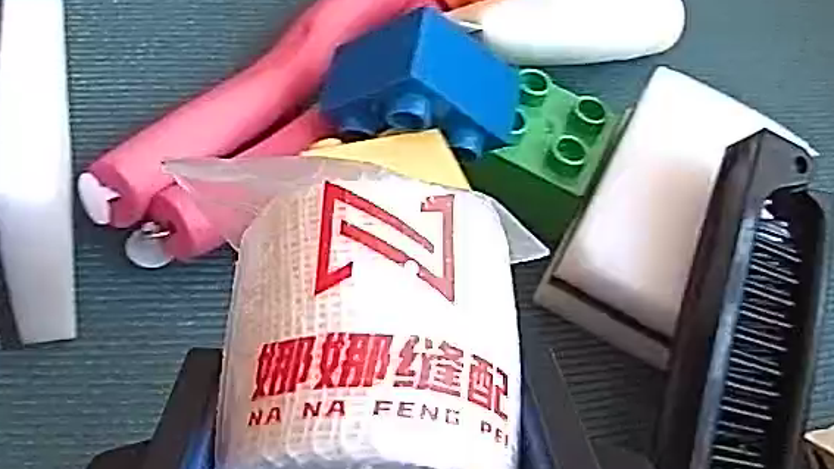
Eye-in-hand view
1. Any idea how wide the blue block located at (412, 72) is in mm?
25 millimetres
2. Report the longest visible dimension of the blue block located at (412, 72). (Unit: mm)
42 millimetres
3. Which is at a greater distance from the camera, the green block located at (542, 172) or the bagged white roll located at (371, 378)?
the green block
